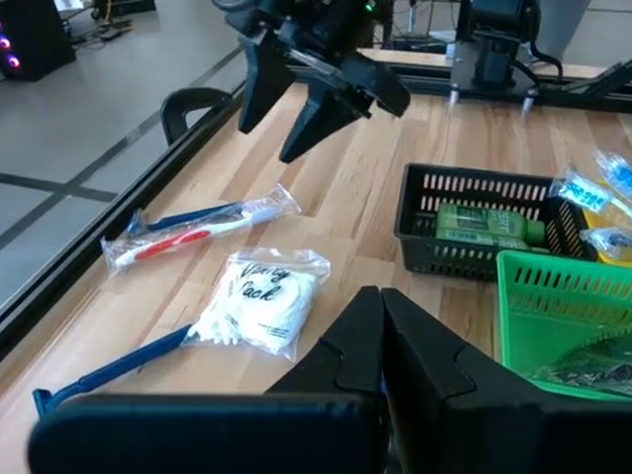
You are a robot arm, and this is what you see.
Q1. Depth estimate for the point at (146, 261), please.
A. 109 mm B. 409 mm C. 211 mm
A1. B.

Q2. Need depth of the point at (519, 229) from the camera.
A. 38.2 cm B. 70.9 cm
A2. A.

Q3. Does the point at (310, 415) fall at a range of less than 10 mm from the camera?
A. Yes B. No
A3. B.

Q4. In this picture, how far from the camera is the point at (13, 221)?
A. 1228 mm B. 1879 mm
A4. B.

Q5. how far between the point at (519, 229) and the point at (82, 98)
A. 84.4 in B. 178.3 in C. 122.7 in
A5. C.

